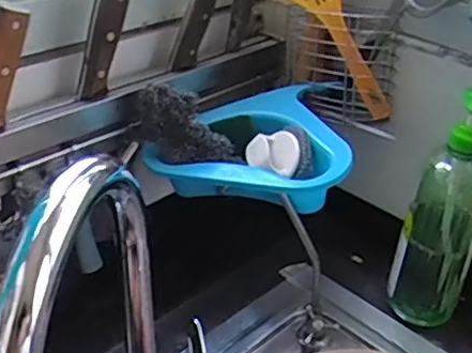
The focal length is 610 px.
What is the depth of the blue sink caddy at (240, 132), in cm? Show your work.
Endpoints: (171, 184), (344, 138)
Actual span ≈ 21.1 cm
Span in the image = √((344 − 171)² + (184 − 138)²) = 179 px
Depth = focal length × actual span ÷ span in the image = 610 × 21.1 ÷ 179 = 71.9 cm
